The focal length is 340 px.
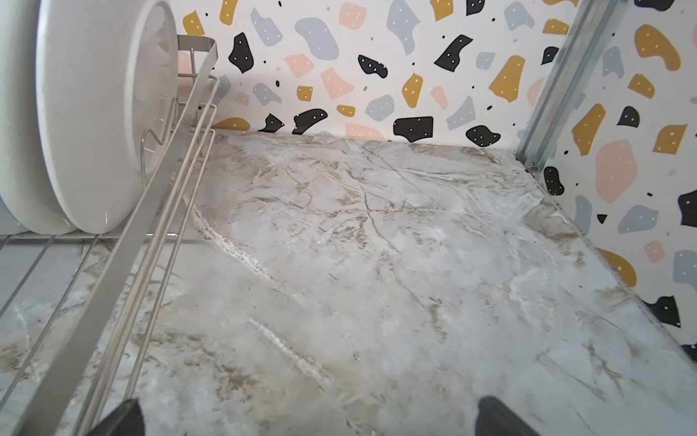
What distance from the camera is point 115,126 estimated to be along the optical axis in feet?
0.62

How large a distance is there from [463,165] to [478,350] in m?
0.25

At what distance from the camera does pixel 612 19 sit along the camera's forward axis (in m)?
0.42

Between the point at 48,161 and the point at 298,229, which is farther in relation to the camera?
the point at 298,229

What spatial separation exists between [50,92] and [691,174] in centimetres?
47.9

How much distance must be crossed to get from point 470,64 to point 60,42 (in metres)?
0.45

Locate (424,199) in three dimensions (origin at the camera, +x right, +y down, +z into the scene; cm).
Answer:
(7.7, -1.7, 36.8)

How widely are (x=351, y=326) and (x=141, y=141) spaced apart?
18.5 cm

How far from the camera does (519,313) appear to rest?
266mm

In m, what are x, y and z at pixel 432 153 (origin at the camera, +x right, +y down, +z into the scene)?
(0.106, -0.078, 0.457)

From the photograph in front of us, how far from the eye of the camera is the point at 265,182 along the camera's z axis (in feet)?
1.17

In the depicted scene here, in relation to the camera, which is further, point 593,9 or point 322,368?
point 593,9

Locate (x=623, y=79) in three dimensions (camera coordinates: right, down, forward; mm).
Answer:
(295, -140, 406)

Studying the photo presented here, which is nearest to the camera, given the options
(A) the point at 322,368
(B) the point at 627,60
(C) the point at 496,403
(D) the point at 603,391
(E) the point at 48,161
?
(C) the point at 496,403

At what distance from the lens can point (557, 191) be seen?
1.622 feet

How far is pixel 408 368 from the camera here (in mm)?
217

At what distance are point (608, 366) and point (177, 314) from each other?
0.952 feet

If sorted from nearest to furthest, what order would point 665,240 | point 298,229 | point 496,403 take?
point 496,403
point 298,229
point 665,240

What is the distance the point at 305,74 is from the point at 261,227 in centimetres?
24.4

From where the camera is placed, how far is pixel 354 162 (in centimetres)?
41.2

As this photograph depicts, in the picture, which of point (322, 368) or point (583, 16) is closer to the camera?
point (322, 368)

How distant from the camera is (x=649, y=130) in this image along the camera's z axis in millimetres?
375

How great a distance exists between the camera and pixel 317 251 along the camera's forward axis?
28.5 cm
